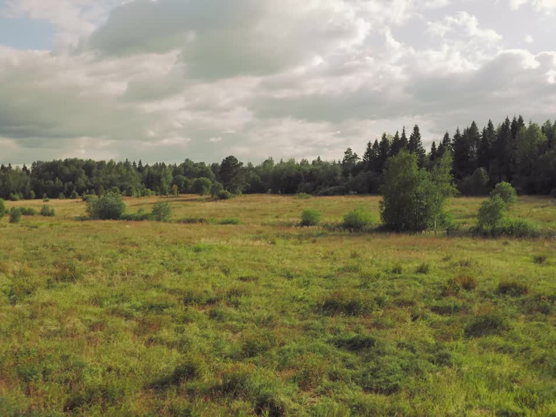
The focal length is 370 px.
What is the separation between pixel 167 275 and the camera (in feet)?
50.0

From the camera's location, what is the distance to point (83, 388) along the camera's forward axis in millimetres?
6657

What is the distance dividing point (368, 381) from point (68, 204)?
84.3 meters

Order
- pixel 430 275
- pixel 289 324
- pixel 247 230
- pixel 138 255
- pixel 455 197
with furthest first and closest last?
pixel 455 197 > pixel 247 230 > pixel 138 255 > pixel 430 275 > pixel 289 324

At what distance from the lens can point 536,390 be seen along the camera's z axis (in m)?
6.51

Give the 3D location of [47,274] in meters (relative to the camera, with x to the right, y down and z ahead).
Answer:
(-9.56, 2.73, 15.18)

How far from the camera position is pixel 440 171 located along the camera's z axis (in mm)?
31679

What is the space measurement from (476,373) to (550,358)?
74.6 inches

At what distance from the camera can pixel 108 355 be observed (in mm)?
8033

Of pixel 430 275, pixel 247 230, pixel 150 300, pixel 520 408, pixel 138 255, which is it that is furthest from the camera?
pixel 247 230

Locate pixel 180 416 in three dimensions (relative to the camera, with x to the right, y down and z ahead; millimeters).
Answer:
(-1591, 3396, 5967)

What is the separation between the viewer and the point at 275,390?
6.59m

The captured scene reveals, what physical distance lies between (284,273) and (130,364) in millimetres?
8672

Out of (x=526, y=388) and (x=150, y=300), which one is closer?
(x=526, y=388)

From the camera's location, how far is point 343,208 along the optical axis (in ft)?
173

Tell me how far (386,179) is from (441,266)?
16.3 m

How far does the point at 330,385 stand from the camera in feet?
22.6

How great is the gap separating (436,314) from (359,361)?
407 centimetres

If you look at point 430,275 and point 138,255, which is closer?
point 430,275

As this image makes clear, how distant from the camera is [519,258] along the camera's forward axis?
18275 millimetres

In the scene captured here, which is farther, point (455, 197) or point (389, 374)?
point (455, 197)

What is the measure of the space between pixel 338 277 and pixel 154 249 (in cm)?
1111

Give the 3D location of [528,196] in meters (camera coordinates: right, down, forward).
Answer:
(46.08, -2.14, 67.24)
